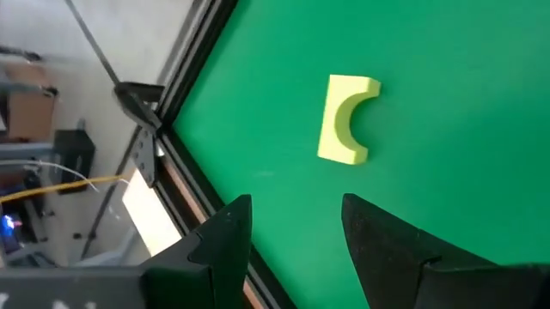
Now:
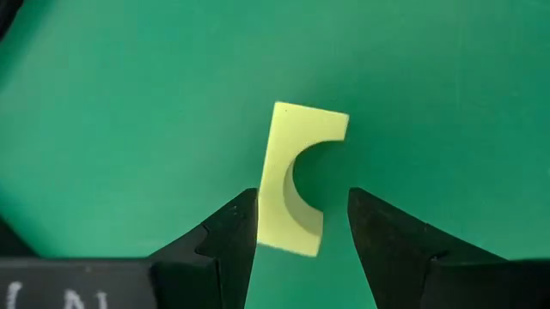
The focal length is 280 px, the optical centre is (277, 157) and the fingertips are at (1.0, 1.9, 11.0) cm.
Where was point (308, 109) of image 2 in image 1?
[346, 76]
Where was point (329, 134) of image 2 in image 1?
[358, 89]
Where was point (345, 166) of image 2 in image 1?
[383, 114]
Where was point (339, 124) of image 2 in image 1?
[363, 83]
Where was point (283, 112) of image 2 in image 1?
[333, 78]
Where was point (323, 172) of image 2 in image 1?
[369, 119]
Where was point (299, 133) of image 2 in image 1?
[341, 91]
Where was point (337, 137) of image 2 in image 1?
[362, 91]
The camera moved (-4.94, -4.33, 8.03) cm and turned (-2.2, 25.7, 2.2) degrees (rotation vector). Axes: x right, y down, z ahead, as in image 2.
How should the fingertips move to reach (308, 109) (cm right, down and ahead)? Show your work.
Match in image 1: (346, 76)
Lens distortion: small
Corrected for the turn = (346, 76) rotated by (2.2, -25.7, -2.2) degrees = (215, 64)
Disparity in x = 215 - 308 = -93 px
Pixels from centre = 215 - 277 = -62 px
Depth = (focal length * move right - pixels from centre * move ahead) / disparity = (280 * (-4.94) - (-62) * 8.03) / (-93) = (-1383.2 - (-497.86)) / (-93) = -885.34 / (-93) = 9.5 cm
Right of the camera = (x - centre x) * depth / focal length = (308 - 277) * 9.5 / 280 = 1.1 cm
Down from the camera = (y - centre y) * depth / focal length = (109 - 157) * 9.5 / 280 = -1.6 cm
Offset = (right, down, depth) - fingertips = (1.1, -1.6, 9.5) - (1.0, 1.9, 11.0) = (0.1, -3.5, -1.5) cm
Between the fingers? no
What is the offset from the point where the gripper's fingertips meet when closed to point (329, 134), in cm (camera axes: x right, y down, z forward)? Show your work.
Match in image 1: (358, 89)
Lens distortion: small
Corrected for the turn = (358, 89) rotated by (2.2, -25.7, -2.2) degrees = (227, 79)
Disparity in x = 227 - 329 = -102 px
Pixels from centre = 227 - 277 = -50 px
Depth = (focal length * move right - pixels from centre * move ahead) / disparity = (280 * (-4.94) - (-50) * 8.03) / (-102) = (-1383.2 - (-401.5)) / (-102) = -981.7 / (-102) = 9.6 cm
Right of the camera = (x - centre x) * depth / focal length = (329 - 277) * 9.6 / 280 = 1.8 cm
Down from the camera = (y - centre y) * depth / focal length = (134 - 157) * 9.6 / 280 = -0.8 cm
Offset = (right, down, depth) - fingertips = (1.8, -0.8, 9.6) - (1.0, 1.9, 11.0) = (0.8, -2.7, -1.4) cm
Between the fingers? no
